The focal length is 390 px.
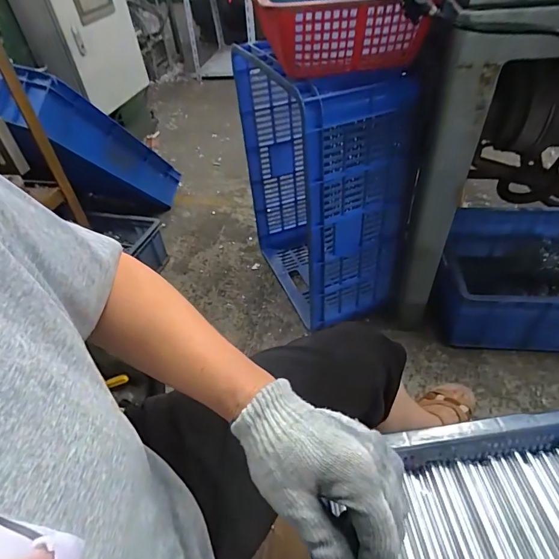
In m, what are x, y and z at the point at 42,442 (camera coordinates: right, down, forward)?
(-0.111, 0.076, 0.184)

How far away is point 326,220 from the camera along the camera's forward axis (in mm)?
794

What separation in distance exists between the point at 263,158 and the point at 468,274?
68.6 cm

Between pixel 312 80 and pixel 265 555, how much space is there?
813mm

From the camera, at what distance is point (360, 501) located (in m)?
0.23

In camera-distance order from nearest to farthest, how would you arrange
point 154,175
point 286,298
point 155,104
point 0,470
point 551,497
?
1. point 0,470
2. point 551,497
3. point 286,298
4. point 154,175
5. point 155,104

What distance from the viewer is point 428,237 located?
86.3 cm

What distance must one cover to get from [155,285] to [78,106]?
930 mm

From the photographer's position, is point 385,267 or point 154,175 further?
point 154,175

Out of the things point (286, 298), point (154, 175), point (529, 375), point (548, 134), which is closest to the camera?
point (548, 134)

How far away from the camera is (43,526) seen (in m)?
0.17

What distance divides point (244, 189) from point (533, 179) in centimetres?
107.4

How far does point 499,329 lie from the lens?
0.92 metres

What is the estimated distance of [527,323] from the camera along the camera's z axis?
0.89 meters

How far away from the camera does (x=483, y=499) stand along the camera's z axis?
1.404ft

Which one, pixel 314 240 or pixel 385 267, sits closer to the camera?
pixel 314 240

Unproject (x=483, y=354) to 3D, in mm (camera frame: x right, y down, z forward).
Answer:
(494, 183, 954)

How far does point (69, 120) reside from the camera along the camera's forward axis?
103.4 centimetres

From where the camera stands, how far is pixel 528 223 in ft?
3.66

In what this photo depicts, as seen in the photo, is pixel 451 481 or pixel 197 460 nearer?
pixel 197 460

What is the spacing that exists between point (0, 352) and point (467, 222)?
120.8 centimetres

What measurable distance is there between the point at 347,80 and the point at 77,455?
64.6 cm

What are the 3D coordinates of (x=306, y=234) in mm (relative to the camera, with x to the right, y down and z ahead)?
(87, -146, 1281)
